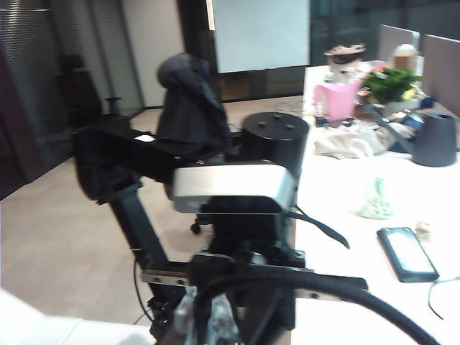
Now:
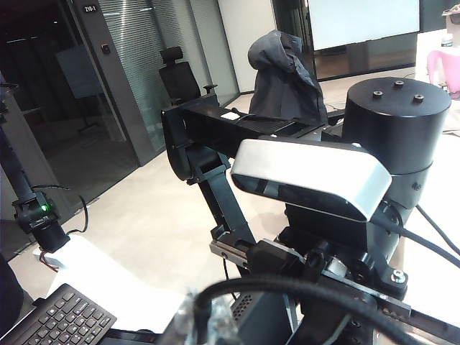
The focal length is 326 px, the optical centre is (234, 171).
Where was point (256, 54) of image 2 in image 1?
[166, 75]
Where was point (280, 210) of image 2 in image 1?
[187, 226]
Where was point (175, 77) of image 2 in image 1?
[73, 86]
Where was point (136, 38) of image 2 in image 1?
[29, 41]
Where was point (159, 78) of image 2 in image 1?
[53, 86]
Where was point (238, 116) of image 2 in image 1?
[153, 139]
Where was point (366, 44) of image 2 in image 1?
[265, 72]
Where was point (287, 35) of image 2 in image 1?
[194, 58]
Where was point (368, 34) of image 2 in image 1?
[266, 63]
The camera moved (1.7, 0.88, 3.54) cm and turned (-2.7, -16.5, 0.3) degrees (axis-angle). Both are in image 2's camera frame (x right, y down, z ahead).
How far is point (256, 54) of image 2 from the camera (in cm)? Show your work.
Same point in image 1: (166, 75)
Lens distortion: small
Corrected for the turn = (166, 75) rotated by (2.7, 16.5, -0.3) degrees = (260, 60)
Parallax in y = 60 − 54 = 6 px, too small to triangulate
Estimated depth ≈ 152.2 cm
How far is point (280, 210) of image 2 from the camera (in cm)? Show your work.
Same point in image 1: (187, 226)
Lens distortion: small
Corrected for the turn = (187, 226) rotated by (2.7, 16.5, -0.3) degrees = (282, 210)
Parallax in x = 282 − 280 = 2 px, too small to triangulate
Estimated depth ≈ 237.6 cm
